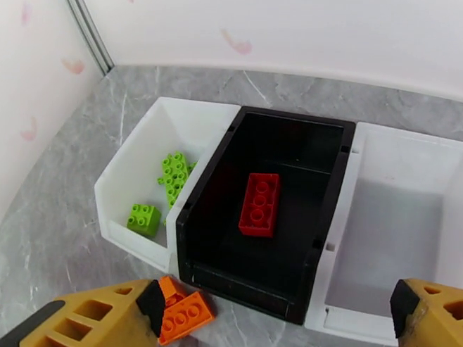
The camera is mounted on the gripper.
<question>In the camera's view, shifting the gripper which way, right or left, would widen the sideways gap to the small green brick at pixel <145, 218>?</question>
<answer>right</answer>
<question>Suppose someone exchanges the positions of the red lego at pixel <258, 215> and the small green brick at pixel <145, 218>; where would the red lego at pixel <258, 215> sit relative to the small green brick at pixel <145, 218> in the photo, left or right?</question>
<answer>left</answer>
